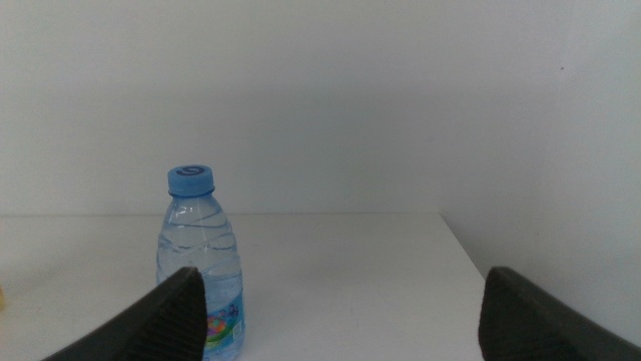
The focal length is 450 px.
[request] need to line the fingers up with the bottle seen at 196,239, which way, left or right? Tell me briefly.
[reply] Relative to my fingers, the bottle seen at 196,239 is on my left.
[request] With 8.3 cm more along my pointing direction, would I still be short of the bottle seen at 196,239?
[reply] Yes.
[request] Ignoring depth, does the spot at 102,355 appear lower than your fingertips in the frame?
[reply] Yes.
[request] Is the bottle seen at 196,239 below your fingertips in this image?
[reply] No.
